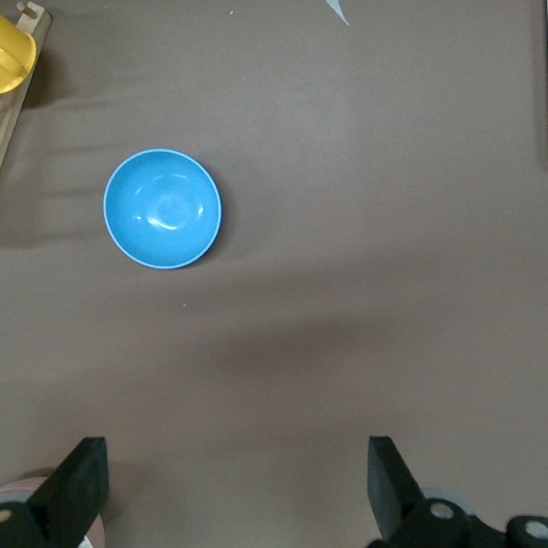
In the left-right direction, the blue bowl located at column 161, row 196 is displaced from the claw by 4.6 inches to the left.
The blue bowl located at column 161, row 196 lies ahead of the gripper tips, along the gripper axis, by 15.0 inches.
